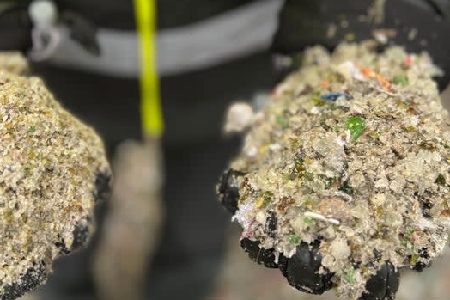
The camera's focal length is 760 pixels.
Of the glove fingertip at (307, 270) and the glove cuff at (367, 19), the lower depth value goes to the glove fingertip.
